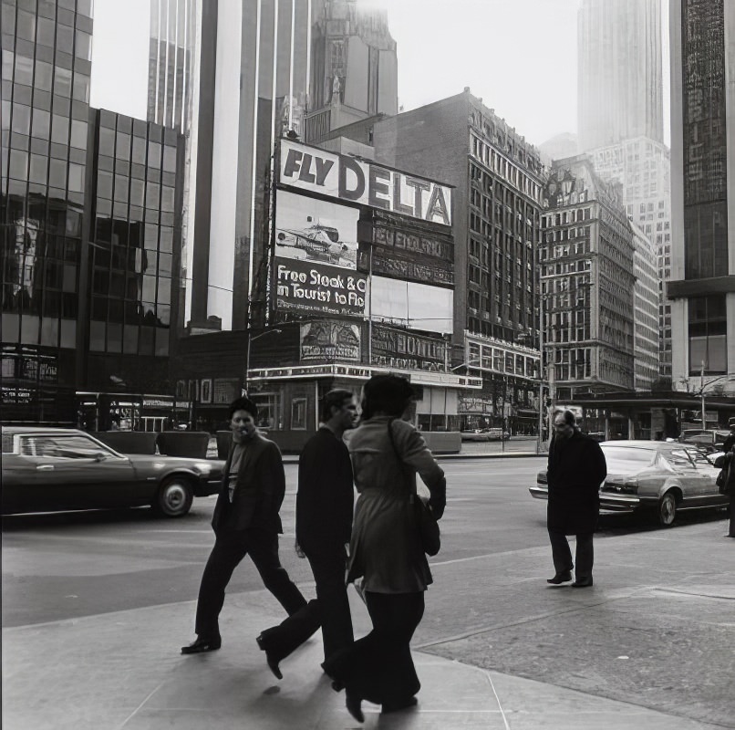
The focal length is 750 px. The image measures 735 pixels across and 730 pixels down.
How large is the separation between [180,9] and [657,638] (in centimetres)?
561

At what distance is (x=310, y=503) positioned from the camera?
387cm

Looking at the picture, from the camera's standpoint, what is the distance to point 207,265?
6.63 metres

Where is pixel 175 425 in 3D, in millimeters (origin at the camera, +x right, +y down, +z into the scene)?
(-4497, 1421, 17625)

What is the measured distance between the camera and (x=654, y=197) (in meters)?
17.0

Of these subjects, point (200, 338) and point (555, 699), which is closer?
point (555, 699)

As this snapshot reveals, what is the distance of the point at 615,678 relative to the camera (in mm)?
4082

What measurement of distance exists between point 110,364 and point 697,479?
3948cm

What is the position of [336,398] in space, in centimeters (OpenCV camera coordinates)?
(-16, 17, 394)

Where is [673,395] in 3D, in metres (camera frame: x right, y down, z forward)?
(15.42, 1.54, 37.91)

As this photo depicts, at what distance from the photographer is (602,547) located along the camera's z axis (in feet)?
30.5

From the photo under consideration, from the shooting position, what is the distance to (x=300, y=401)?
13203 mm

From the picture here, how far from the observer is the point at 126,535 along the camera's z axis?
958cm

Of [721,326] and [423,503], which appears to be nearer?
[423,503]

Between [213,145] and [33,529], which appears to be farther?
[33,529]

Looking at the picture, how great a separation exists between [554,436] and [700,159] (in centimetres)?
854

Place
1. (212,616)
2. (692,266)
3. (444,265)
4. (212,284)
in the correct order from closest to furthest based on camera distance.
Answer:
(212,616)
(212,284)
(692,266)
(444,265)

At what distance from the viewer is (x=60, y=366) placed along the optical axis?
89.1ft

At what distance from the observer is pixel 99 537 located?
9359mm

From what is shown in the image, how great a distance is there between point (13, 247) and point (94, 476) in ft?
12.4

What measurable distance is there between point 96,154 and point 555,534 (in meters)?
26.5

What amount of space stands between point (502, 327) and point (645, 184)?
19808mm

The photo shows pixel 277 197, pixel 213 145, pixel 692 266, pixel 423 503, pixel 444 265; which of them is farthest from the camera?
pixel 277 197
